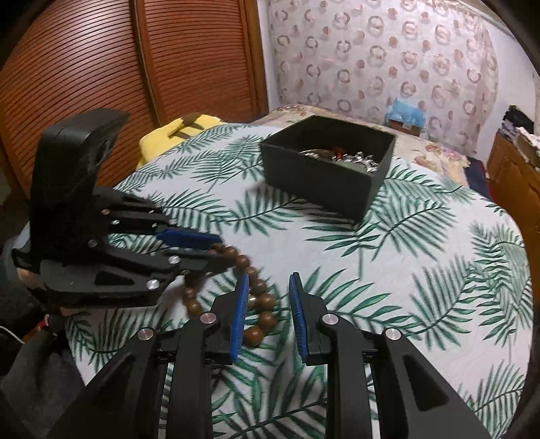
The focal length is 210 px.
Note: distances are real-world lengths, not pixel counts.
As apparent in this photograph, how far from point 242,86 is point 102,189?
1.271 meters

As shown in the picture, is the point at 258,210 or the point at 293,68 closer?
the point at 258,210

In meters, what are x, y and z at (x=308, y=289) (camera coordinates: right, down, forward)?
(0.030, 0.048, 0.153)

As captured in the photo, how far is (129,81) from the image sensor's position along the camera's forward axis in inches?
22.16

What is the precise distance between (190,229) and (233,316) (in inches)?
4.42

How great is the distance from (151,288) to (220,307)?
0.176 feet

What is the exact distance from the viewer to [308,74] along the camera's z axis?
5.427 feet

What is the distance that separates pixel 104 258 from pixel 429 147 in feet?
4.612

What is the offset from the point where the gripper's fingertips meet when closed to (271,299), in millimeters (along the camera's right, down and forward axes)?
(1, 14, 11)

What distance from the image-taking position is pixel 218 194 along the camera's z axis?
0.252 meters

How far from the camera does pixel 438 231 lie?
0.170m

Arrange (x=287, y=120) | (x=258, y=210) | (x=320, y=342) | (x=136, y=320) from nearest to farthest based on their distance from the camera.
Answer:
(x=320, y=342)
(x=136, y=320)
(x=258, y=210)
(x=287, y=120)

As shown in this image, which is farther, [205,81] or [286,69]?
[286,69]

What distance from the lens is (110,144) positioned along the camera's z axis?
0.105m

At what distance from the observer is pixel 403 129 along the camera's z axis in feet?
4.411

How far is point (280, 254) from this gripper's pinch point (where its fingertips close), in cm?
5.3

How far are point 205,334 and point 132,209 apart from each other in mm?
143

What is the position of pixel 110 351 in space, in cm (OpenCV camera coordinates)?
(-14.0, 10.8, 11.7)

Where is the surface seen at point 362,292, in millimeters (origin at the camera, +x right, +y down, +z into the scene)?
(72, 50, 144)

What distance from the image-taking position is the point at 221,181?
0.271m

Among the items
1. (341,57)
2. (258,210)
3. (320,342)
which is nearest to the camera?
(320,342)

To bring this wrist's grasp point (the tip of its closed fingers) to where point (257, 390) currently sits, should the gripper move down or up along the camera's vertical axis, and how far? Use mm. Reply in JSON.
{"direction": "down", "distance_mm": 69}

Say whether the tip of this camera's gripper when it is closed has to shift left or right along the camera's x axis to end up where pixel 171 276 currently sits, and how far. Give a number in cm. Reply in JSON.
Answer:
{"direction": "left", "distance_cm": 6.6}

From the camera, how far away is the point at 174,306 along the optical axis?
0.153 m

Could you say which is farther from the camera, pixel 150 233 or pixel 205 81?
pixel 205 81

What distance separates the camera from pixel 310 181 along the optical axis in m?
0.201
